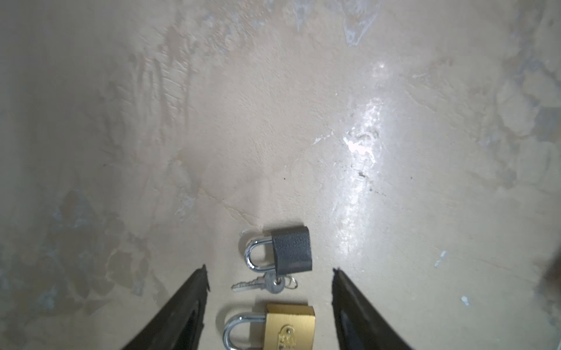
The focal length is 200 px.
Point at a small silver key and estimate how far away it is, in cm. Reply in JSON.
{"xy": [269, 282], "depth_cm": 16.1}
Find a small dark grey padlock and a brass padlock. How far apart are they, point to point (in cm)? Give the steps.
Small dark grey padlock: at (289, 241), depth ~ 14.5 cm
Brass padlock: at (289, 321), depth ~ 15.3 cm
Gap in the image plane ~ 6.1 cm
Depth gap = 15.3 - 14.5 = 0.8 cm
Total distance = sqrt(gap in the image plane**2 + depth gap**2) = sqrt(6.1**2 + 0.8**2) = 6.2 cm
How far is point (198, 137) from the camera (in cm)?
14.0
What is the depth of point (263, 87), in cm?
13.6
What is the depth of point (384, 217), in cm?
15.7
